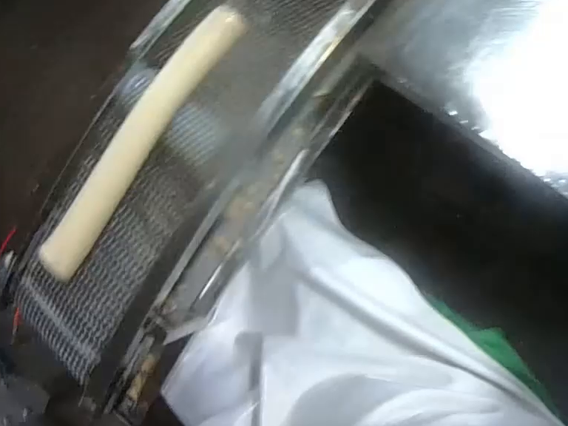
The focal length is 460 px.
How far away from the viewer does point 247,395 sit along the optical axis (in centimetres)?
59.3

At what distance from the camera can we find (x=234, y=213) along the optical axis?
0.689 m

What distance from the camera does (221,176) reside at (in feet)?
1.643

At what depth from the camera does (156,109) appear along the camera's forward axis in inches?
19.78

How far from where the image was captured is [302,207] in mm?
682

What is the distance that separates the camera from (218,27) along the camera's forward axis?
505mm

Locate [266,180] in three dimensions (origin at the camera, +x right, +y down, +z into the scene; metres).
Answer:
(-0.025, -0.045, 0.655)

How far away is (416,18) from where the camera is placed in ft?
1.563

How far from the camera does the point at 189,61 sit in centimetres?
50.3

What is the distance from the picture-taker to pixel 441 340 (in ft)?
1.510
